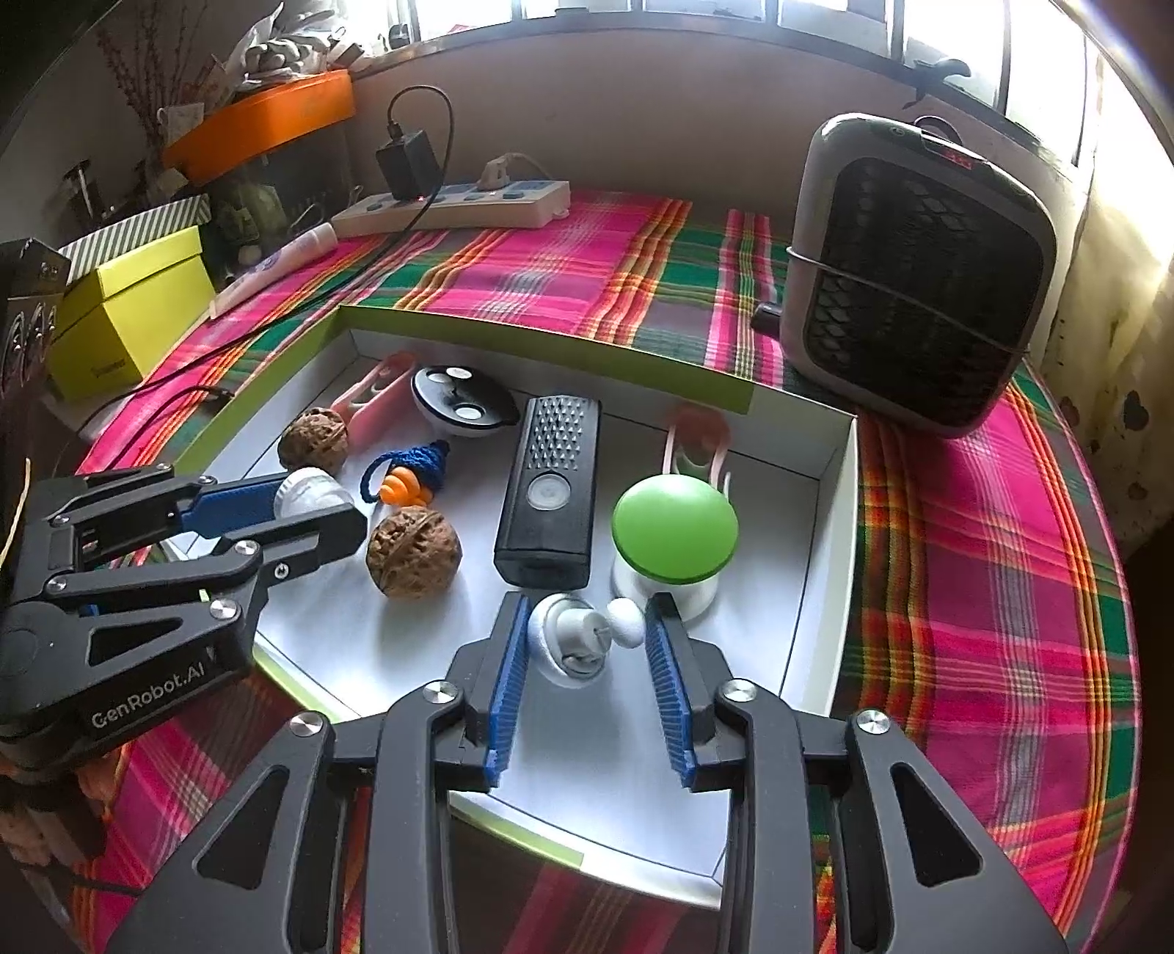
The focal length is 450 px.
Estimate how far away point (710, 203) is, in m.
0.372
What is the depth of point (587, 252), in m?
0.290
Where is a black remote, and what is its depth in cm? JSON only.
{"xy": [548, 514], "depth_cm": 12.8}
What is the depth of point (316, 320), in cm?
26.2
